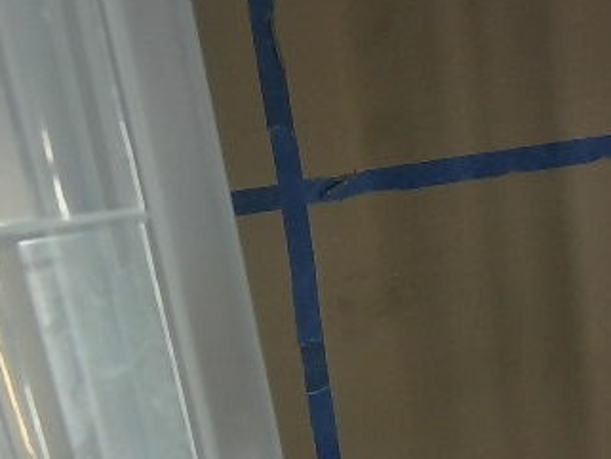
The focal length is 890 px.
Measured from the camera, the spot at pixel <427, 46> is 0.336 m away.
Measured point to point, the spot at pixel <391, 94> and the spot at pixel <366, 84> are 0.010 m apart.
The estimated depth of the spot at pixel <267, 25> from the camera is 0.332 m.
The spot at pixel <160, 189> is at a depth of 0.177 m.
